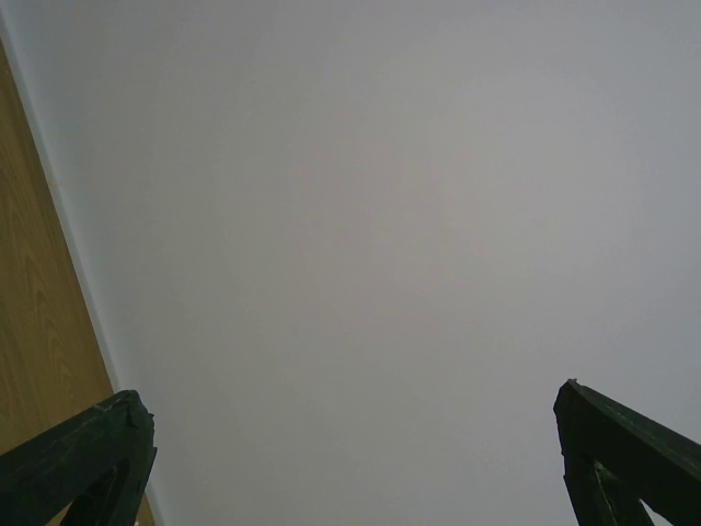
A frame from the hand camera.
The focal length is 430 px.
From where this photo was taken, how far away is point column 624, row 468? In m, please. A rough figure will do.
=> 0.07
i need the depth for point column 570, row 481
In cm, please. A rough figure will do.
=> 9
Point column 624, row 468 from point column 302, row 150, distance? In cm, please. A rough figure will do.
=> 46
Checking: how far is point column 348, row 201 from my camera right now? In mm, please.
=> 497
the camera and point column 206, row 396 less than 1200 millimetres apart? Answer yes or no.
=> Yes.
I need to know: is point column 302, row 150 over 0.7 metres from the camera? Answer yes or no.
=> No.
